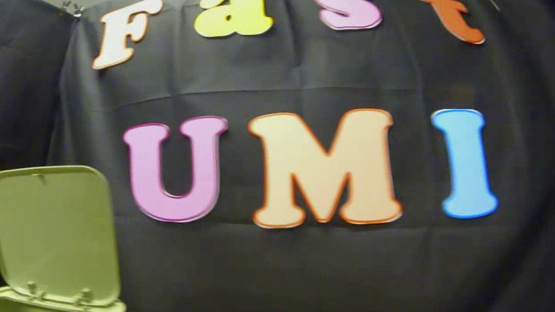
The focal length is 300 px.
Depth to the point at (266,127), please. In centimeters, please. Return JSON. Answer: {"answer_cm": 73.7}
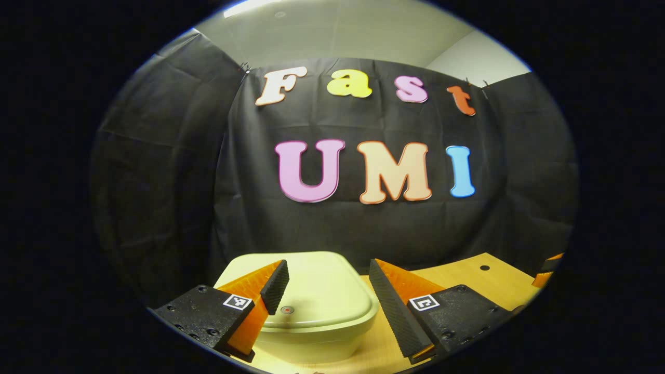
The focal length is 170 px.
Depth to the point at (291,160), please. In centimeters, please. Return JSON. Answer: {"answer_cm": 66.9}
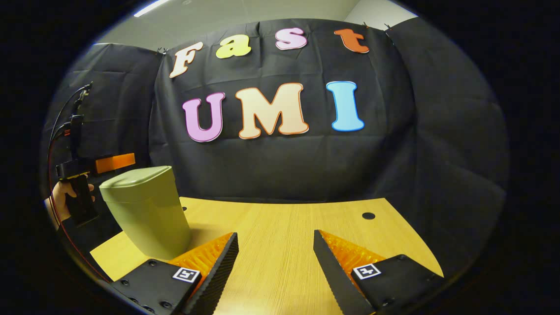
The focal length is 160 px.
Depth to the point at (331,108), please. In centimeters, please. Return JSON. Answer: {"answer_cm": 73.5}
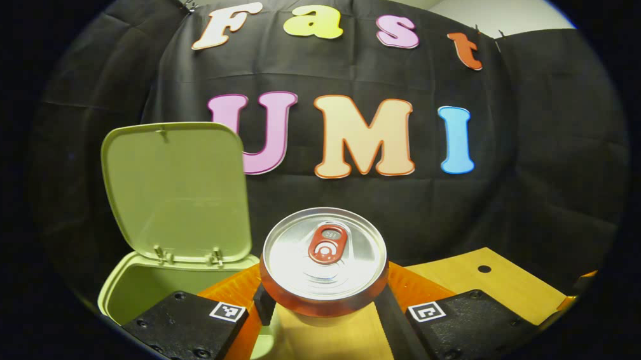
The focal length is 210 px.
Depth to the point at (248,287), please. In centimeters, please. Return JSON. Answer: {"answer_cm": 9.6}
